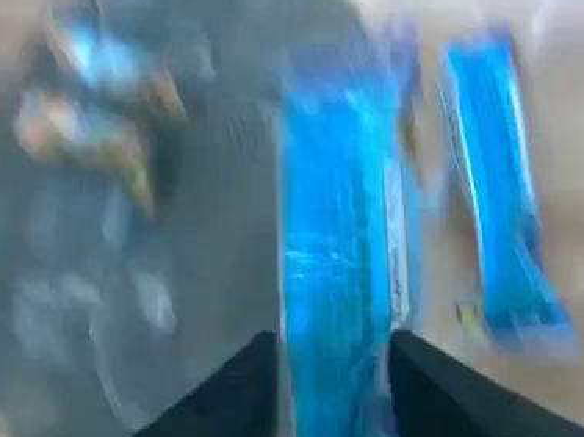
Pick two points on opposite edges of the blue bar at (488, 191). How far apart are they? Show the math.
True size ~ 2.5 cm
Endpoints: (465, 196), (532, 182)
Apparent size = sqrt((532 - 465)**2 + (196 - 182)**2) = 68 px
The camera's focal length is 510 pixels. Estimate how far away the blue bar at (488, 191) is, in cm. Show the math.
Distance = focal length * true size / apparent size = 510 * 2.5 / 68 = 18.8 cm
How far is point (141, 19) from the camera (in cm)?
34.9
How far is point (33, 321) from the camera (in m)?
0.38
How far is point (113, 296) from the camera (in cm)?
33.4
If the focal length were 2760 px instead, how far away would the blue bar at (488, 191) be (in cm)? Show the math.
Distance = focal length * true size / apparent size = 2760 * 2.5 / 68 = 101.5 cm
